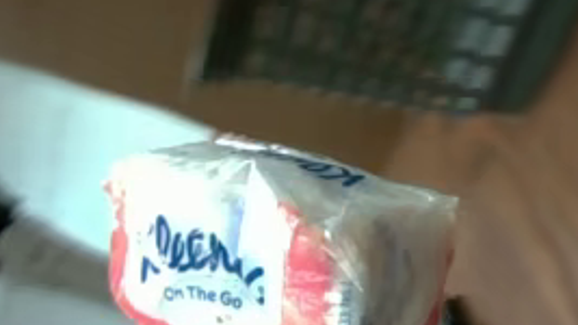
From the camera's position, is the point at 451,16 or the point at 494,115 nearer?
the point at 451,16

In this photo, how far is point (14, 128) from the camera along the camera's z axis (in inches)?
106.22

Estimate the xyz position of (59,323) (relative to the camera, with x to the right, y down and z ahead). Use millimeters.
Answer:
(-137, 97, 426)

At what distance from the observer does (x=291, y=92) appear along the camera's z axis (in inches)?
38.27

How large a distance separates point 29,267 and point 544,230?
13.91 inches

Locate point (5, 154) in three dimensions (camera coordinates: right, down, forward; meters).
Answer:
(-1.068, -0.027, 2.727)

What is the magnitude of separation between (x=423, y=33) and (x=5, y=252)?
34.4 centimetres

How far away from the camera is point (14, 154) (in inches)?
107.39

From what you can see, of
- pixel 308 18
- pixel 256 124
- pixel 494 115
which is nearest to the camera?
pixel 308 18

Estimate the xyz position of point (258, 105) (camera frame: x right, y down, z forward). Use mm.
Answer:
(-40, -79, 983)

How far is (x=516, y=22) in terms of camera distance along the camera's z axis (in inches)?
22.07

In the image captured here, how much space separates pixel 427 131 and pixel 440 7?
1.095ft

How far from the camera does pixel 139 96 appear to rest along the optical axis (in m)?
1.009

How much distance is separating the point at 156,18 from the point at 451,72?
1.653ft

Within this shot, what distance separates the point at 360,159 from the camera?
39.47 inches

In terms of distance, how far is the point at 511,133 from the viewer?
0.615 metres

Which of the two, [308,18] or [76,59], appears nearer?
[308,18]

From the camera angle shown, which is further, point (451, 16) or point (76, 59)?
point (76, 59)

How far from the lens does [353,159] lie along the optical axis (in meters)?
1.004

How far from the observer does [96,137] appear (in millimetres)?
2721

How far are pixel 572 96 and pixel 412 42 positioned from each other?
132mm

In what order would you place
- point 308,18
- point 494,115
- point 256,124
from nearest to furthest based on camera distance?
1. point 308,18
2. point 494,115
3. point 256,124

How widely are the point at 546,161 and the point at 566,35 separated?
10.9 cm
